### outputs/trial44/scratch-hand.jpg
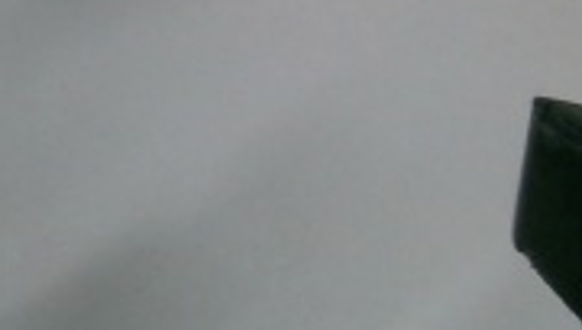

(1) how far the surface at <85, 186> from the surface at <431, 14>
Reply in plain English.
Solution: About 10.2 cm, straight-line.
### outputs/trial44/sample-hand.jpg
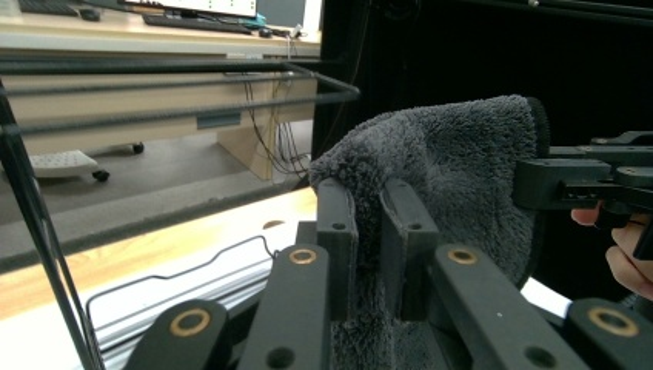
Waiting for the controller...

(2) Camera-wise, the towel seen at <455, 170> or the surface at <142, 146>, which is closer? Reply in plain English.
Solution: Pretty sure it's the towel seen at <455, 170>.
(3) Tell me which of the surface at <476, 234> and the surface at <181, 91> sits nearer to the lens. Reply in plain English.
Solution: The surface at <476, 234>, by the look of it.
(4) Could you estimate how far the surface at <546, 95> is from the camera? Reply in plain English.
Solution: Close to 104.8 cm.
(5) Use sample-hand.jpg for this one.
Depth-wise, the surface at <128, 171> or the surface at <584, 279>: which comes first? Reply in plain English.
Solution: Going with the surface at <584, 279>.
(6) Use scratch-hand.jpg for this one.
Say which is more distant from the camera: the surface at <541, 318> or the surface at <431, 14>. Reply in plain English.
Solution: Looks like the surface at <431, 14>.
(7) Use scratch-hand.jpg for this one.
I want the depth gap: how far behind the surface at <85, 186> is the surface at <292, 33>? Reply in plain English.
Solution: Estimated 3.3 cm.
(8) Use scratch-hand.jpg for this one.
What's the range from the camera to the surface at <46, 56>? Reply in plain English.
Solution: 15.9 cm.
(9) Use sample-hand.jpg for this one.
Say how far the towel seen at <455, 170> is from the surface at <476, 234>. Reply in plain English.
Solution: 3.6 cm or so.
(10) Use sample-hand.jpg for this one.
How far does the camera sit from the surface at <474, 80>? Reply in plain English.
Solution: Roughly 122.1 cm from the viewpoint.
